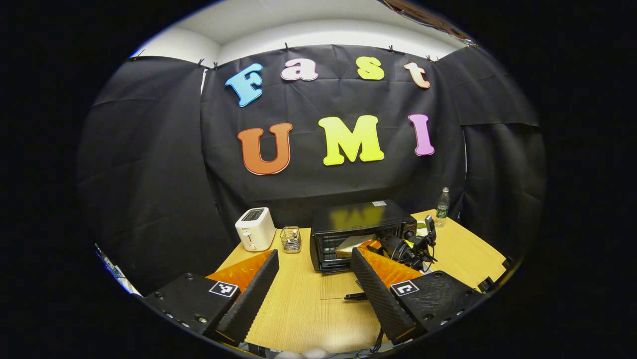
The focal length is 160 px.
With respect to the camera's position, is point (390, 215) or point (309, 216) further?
point (309, 216)

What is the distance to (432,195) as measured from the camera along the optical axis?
79.0 centimetres

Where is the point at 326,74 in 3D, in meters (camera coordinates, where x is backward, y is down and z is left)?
(-0.707, -0.700, -0.055)

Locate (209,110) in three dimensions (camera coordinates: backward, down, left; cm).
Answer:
(-66.9, -46.9, 61.8)

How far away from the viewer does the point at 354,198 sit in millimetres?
777

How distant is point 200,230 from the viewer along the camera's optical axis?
63.1 cm

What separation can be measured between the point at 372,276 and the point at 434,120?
3.428 ft

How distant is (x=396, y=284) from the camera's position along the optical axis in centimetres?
6.6

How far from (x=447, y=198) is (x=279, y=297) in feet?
2.46

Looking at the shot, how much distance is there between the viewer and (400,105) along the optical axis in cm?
71.0

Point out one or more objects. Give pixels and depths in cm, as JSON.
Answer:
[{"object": "oven", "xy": [361, 220], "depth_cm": 44.2}]

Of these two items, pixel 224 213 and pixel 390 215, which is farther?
pixel 224 213

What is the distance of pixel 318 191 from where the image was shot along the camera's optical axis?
30.37 inches

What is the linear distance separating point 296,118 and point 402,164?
617 mm

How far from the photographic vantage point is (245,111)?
734 mm

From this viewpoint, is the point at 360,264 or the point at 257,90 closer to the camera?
the point at 360,264

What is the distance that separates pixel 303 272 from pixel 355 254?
1.374 feet

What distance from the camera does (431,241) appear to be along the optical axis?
25.8 cm
